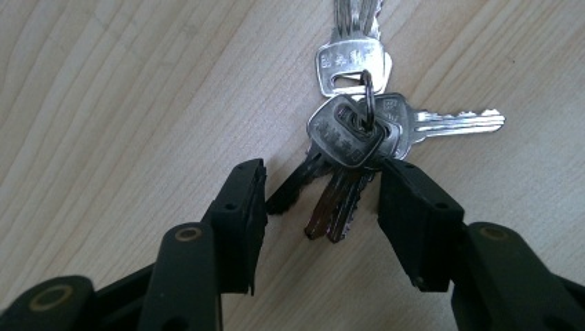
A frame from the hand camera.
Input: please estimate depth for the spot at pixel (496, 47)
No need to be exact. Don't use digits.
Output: Ten centimetres.
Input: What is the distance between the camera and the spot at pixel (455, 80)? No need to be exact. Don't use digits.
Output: Eleven centimetres.
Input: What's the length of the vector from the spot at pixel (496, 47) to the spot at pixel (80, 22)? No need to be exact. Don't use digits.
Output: Sixteen centimetres.
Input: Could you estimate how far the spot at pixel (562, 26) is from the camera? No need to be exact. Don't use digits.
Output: Ten centimetres.
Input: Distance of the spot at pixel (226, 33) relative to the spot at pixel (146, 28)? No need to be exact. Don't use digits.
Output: Three centimetres.
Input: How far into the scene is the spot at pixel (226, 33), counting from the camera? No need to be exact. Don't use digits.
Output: Eleven centimetres.
